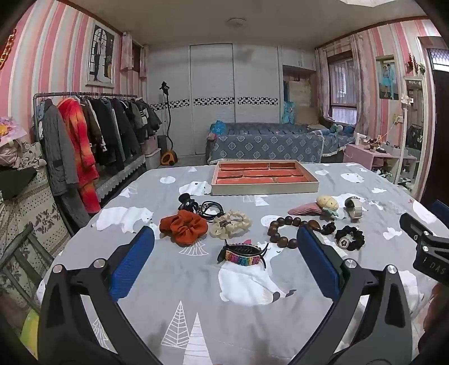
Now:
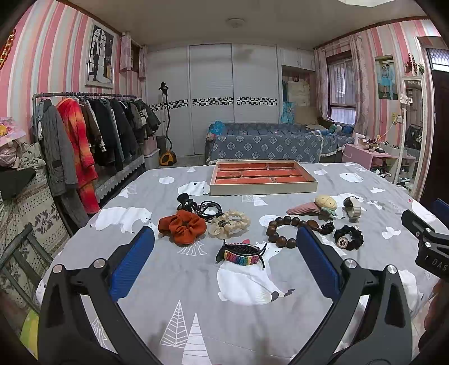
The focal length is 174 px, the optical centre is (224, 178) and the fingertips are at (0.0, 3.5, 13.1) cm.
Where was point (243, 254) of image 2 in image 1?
[244, 254]
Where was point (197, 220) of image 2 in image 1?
[198, 220]
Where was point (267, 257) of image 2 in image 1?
[268, 257]
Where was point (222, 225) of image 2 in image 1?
[223, 225]
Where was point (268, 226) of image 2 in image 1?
[270, 226]
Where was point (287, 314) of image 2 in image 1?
[288, 314]
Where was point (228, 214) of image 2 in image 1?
[230, 214]
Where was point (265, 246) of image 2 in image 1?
[266, 247]
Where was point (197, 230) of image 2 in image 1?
[198, 230]
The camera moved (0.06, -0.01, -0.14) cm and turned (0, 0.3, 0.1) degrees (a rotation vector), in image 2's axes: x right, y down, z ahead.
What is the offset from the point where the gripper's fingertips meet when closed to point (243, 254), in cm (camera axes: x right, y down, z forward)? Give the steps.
In image 1: (244, 254)
Lens distortion: small
Without the rotation = (244, 254) rotated by (0, -0.3, -0.1) degrees = (243, 254)
Disparity in x = 243 - 243 = 0 px, too small to triangulate
Estimated depth ~ 26.8 cm
Right of the camera ~ 3.1 cm
Down from the camera ~ 12.4 cm
From the fingertips = (right, down, depth) - fingertips = (3.1, 12.4, 26.8) - (0.0, 3.5, 13.1) = (3.1, 8.9, 13.7) cm
Would closing now pinch that exact spot? no
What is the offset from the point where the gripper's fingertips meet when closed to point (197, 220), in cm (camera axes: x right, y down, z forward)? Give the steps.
In image 1: (198, 220)
Lens distortion: small
Without the rotation = (198, 220) rotated by (0, -0.3, -0.1) degrees = (197, 220)
Disparity in x = 197 - 197 = 0 px, too small to triangulate
Estimated depth ~ 34.6 cm
Right of the camera ~ -5.5 cm
Down from the camera ~ 8.6 cm
From the fingertips = (right, down, depth) - fingertips = (-5.5, 8.6, 34.6) - (0.0, 3.5, 13.1) = (-5.5, 5.1, 21.5) cm
Would closing now pinch that exact spot? no
